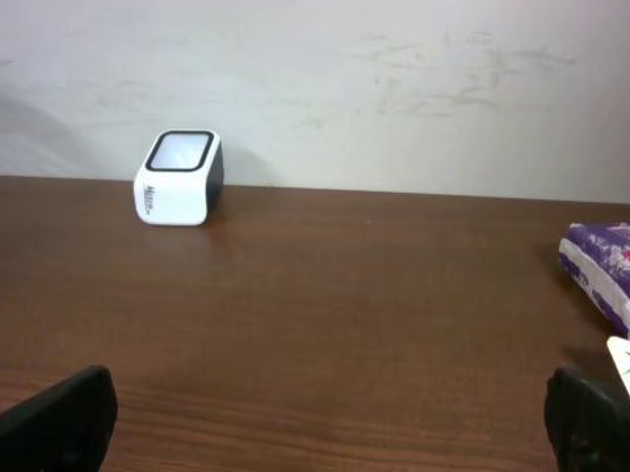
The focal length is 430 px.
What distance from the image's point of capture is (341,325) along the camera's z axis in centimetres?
37.2

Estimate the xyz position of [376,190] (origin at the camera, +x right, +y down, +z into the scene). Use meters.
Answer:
(0.090, -0.067, 0.627)

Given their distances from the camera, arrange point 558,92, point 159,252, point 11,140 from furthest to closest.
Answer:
point 11,140
point 558,92
point 159,252

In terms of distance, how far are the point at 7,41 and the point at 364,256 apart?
57.8 centimetres

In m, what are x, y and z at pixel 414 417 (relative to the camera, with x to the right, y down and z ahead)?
(0.068, 0.124, 0.289)

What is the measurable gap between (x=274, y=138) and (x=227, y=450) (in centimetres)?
43.6

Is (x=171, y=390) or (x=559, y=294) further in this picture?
(x=559, y=294)

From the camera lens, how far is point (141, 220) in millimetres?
550

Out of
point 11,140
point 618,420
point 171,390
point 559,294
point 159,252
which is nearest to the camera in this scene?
point 618,420

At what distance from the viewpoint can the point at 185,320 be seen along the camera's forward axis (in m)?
0.38

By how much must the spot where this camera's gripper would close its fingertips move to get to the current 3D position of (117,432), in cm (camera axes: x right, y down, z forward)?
(-13.3, 9.6, 18.9)

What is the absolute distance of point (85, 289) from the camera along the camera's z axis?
16.63 inches

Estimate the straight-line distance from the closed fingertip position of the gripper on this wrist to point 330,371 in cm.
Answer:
24.1

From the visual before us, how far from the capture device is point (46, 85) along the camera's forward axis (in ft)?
2.03

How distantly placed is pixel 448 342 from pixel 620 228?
0.21 metres

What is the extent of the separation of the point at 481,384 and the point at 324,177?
1.269 ft

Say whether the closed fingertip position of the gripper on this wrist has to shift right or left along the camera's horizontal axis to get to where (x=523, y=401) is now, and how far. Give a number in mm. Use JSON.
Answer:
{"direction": "right", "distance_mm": 146}

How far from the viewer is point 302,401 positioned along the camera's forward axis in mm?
302

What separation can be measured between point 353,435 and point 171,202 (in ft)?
1.17

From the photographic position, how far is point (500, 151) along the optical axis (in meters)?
0.57

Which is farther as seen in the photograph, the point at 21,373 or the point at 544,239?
the point at 544,239

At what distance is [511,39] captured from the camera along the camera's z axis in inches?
19.91

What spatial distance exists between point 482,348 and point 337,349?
11.8 cm

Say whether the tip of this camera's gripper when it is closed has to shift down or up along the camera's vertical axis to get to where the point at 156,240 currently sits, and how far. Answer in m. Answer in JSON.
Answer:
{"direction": "up", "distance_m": 0.029}

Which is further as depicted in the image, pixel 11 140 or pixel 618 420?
pixel 11 140

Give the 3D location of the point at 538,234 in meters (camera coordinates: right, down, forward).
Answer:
(0.273, -0.002, 0.512)

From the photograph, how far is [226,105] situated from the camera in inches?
23.46
